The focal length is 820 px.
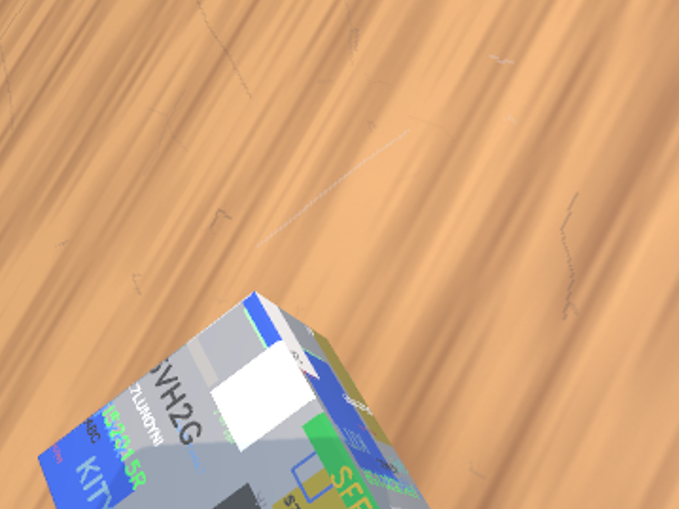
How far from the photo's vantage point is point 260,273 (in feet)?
0.61

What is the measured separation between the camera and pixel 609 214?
0.517 feet

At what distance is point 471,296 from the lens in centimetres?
16.3

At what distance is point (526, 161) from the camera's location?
169mm

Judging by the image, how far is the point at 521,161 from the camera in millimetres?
169

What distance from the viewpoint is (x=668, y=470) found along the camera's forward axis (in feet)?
0.45

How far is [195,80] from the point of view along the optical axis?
21.4cm

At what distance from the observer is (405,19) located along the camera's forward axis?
195mm
